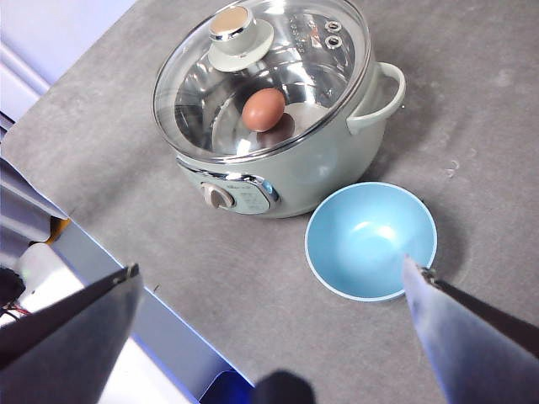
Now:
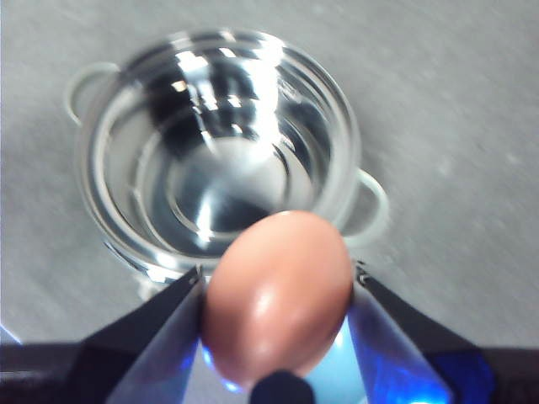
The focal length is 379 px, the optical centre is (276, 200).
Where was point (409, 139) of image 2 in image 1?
[459, 64]
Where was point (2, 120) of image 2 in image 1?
[126, 129]
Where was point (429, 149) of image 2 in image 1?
[482, 67]
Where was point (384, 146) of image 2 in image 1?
[432, 76]
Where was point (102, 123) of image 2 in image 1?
[174, 81]
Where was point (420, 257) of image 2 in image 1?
[484, 164]
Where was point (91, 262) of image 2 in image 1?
[183, 212]
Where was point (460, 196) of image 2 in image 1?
[523, 100]
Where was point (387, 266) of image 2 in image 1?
[447, 177]
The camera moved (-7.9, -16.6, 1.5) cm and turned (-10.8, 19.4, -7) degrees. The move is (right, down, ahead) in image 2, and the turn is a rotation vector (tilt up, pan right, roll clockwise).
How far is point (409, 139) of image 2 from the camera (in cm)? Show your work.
Match in image 1: (459, 64)
Lens distortion: small
Corrected for the turn = (459, 64) rotated by (10.8, -19.4, 7) degrees = (345, 12)
Shift in y = 12 - 139 = -127 px
Pixels from centre = 12 - 200 = -188 px
Depth = (focal length * move down - pixels from centre * move ahead) / shift = (379 * (-16.6) - (-188) * 1.5) / (-127) = (-6291.4 - (-282)) / (-127) = -6009.4 / (-127) = 47.3 cm
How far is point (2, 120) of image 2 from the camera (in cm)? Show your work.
Match in image 1: (126, 129)
Lens distortion: small
Corrected for the turn = (126, 129) rotated by (10.8, -19.4, 7) degrees = (-53, -10)
Shift in y = -10 - 120 = -130 px
Pixels from centre = -10 - 200 = -210 px
Depth = (focal length * move down - pixels from centre * move ahead) / shift = (379 * (-16.6) - (-210) * 1.5) / (-130) = (-6291.4 - (-315)) / (-130) = -5976.4 / (-130) = 46.0 cm
